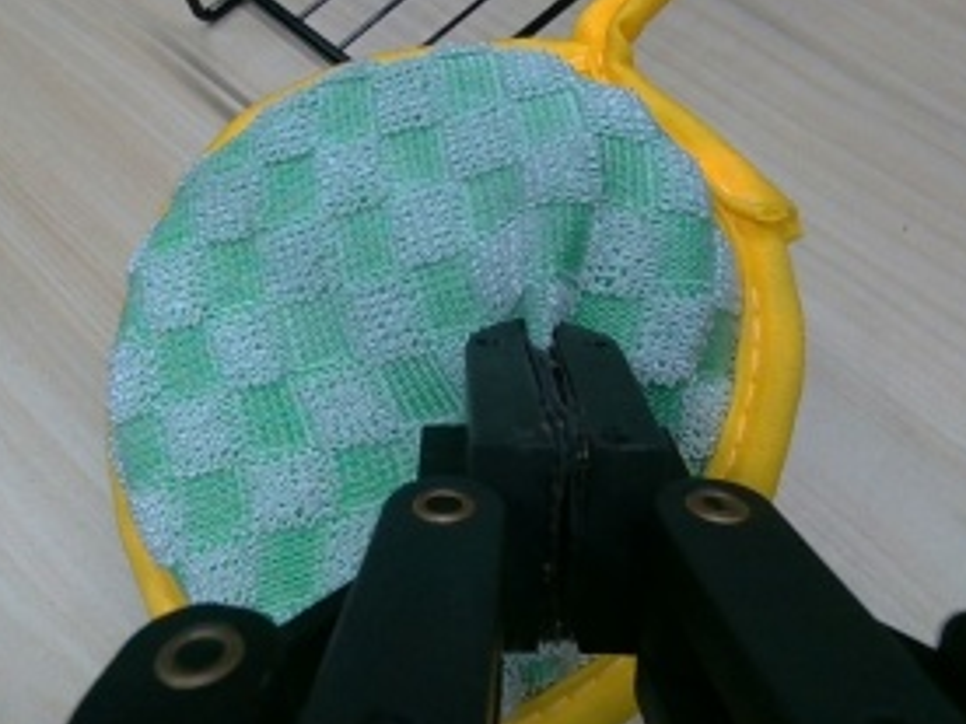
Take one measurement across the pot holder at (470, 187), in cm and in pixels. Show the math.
Actual span ~ 12.9 cm
Opposite edges: (114, 373), (780, 196)
Span in pixels = sqrt((780 - 114)**2 + (373 - 196)**2) = 689 px
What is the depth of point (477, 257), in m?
0.12
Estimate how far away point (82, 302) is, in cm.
23.1
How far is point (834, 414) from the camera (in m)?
0.21
